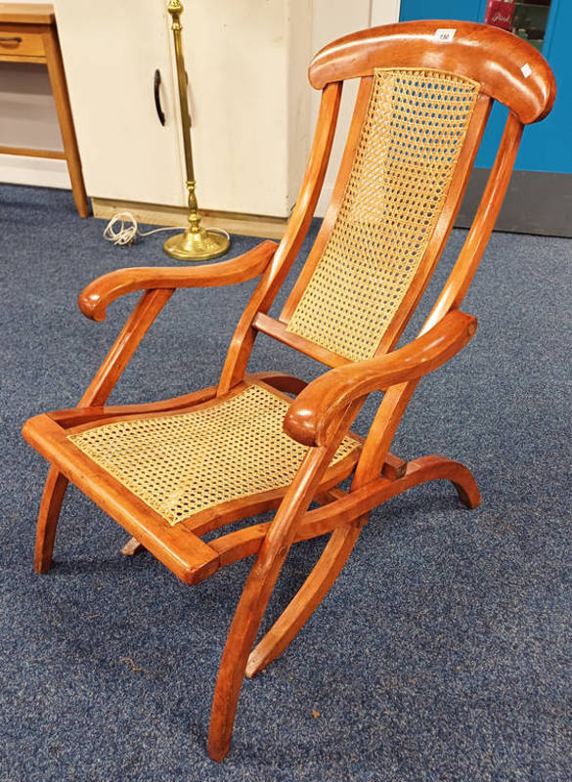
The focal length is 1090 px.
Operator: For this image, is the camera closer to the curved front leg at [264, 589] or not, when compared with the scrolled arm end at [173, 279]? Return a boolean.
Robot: true
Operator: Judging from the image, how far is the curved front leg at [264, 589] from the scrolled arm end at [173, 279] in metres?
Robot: roughly 0.51 m
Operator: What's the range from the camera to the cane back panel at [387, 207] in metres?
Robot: roughly 1.70 m
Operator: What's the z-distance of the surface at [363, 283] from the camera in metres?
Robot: roughly 1.71 m
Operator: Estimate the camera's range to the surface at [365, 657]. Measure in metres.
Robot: roughly 1.61 m
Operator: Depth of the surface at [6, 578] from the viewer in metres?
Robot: roughly 1.73 m
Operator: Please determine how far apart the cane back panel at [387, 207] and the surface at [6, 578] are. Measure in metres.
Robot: roughly 0.84 m
